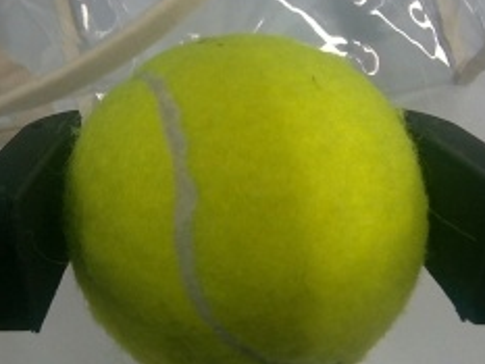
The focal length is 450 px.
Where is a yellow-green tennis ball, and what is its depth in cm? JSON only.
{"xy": [248, 206], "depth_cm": 6.7}
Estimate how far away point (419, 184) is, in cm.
8.2
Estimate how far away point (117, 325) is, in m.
0.08
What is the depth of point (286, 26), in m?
0.29
